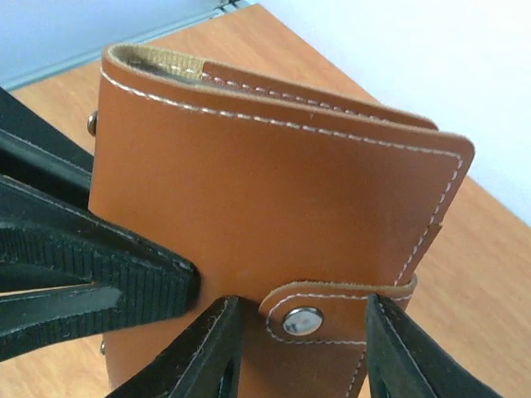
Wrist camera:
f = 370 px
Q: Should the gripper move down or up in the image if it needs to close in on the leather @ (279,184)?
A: Up
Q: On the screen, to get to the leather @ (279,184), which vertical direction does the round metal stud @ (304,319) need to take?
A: Up
